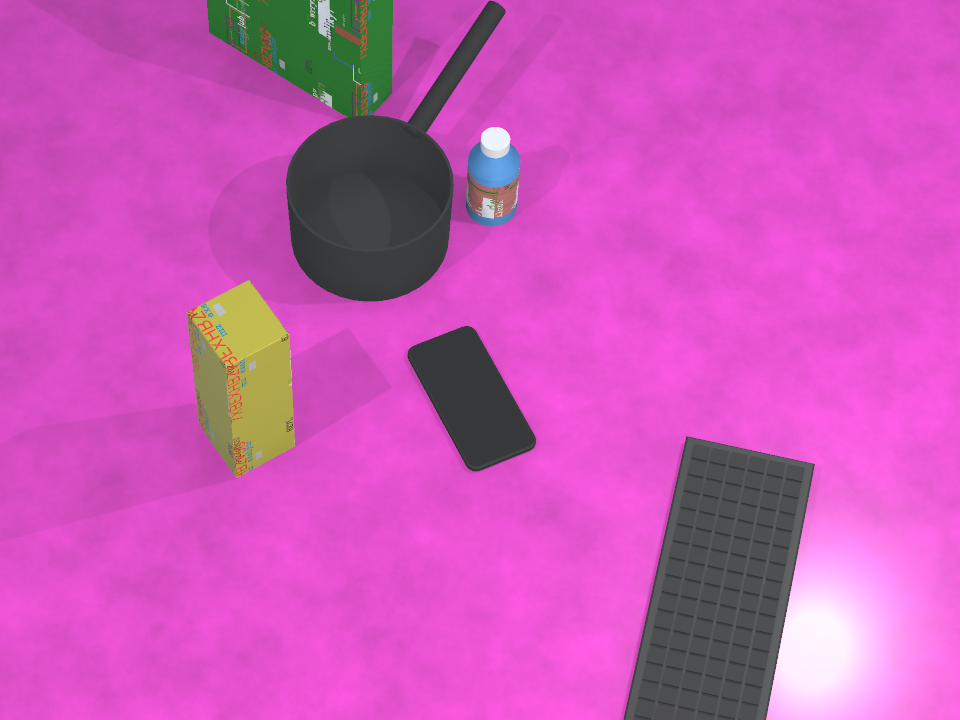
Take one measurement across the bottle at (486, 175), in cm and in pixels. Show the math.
Physical size ≈ 5.2 cm
Edge pixels: (467, 175), (518, 177)
Size in the image = √((518 − 467)² + (177 − 175)²) = 51 px
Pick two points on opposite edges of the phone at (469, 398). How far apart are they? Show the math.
Physical size ≈ 7.6 cm
Edge pixels: (439, 415), (503, 380)
Size in the image = √((503 − 439)² + (415 − 380)²) = 73 px
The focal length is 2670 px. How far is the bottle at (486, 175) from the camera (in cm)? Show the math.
Distance = focal length × physical size ÷ size in the image = 2670 × 5.2 ÷ 51 = 272.2 cm
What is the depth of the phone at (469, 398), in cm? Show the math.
Distance = focal length × physical size ÷ size in the image = 2670 × 7.6 ÷ 73 = 278.0 cm
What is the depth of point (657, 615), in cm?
254.2
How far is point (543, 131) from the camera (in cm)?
286.1
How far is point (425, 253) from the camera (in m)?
2.70
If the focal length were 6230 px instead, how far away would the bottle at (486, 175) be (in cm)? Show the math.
Distance = focal length × physical size ÷ size in the image = 6230 × 5.2 ÷ 51 = 635.2 cm
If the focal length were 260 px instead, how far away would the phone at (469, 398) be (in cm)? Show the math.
Distance = focal length × physical size ÷ size in the image = 260 × 7.6 ÷ 73 = 27.1 cm
